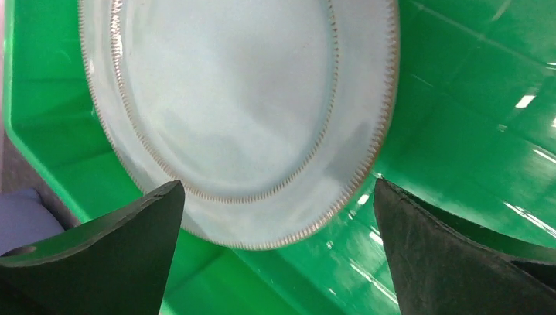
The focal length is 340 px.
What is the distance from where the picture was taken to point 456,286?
80 millimetres

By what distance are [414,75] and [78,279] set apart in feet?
0.468

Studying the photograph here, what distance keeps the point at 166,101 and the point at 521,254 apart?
0.202 metres

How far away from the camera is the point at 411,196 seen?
0.391ft

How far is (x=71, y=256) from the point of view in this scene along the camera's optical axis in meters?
0.071

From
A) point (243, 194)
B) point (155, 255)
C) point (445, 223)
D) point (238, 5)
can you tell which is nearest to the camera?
point (445, 223)

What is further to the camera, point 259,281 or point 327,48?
point 259,281

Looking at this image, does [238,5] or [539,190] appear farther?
[238,5]

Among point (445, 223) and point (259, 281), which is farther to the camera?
point (259, 281)

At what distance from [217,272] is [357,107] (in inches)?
5.52

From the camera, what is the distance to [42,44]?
221mm

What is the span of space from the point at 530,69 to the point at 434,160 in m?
0.051

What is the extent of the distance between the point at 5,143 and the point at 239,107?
1.243ft

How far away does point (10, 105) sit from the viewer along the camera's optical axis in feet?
0.762

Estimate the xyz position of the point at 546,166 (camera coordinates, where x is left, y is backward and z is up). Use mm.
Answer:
(-107, -131, -3)

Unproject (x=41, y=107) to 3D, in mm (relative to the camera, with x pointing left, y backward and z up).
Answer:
(175, -246, 37)

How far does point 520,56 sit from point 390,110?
0.174 feet

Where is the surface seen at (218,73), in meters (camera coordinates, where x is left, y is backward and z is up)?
(0.034, -0.192, 0.049)

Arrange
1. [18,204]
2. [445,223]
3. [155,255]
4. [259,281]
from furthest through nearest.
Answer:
[18,204] > [259,281] > [155,255] > [445,223]

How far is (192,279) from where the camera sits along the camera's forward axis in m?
0.206

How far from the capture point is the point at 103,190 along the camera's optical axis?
0.232 m

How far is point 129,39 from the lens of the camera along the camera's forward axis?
0.215m

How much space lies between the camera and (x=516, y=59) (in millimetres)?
127
